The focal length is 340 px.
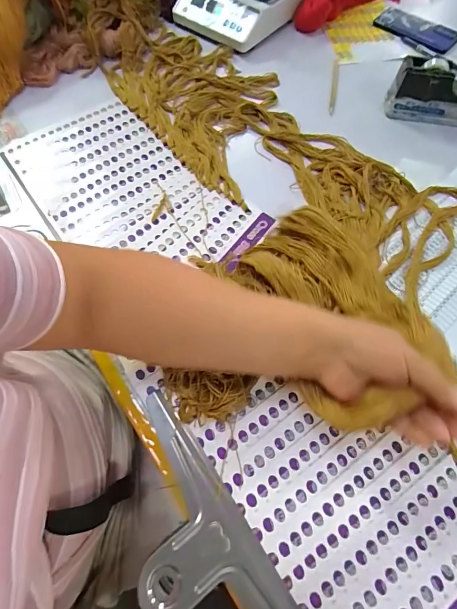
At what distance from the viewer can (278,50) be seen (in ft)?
1.979

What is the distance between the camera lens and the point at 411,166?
0.498 metres

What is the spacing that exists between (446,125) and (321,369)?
1.642 feet

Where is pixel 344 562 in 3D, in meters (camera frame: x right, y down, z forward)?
(0.108, 0.236, 0.327)

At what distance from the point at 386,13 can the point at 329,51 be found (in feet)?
0.566

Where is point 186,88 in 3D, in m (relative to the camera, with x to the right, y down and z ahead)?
(-0.073, -0.386, 0.571)

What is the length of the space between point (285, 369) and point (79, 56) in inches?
26.89

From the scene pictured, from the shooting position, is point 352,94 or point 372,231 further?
point 352,94

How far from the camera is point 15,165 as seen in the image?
531 millimetres

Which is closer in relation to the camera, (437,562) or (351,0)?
(437,562)

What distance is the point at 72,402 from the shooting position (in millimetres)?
394

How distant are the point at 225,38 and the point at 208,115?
0.686ft

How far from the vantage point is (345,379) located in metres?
0.289

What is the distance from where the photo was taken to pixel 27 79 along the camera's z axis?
0.585 meters

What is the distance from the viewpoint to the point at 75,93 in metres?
0.598

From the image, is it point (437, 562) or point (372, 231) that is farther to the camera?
point (372, 231)

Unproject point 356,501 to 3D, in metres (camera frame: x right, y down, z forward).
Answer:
(0.127, 0.192, 0.343)

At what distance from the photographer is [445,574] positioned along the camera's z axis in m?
0.320

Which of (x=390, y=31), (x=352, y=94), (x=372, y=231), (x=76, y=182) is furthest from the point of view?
(x=390, y=31)

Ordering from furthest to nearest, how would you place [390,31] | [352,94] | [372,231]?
[390,31], [352,94], [372,231]

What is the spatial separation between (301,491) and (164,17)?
0.863m

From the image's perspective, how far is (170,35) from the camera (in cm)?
63.4

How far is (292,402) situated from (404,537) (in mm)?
155
